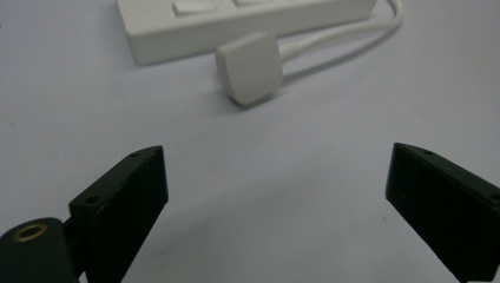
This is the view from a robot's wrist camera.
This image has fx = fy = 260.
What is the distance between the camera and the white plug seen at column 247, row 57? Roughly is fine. about 14 cm
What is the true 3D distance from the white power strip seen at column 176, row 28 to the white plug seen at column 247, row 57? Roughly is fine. about 6 cm
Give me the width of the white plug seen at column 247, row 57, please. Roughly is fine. about 4 cm
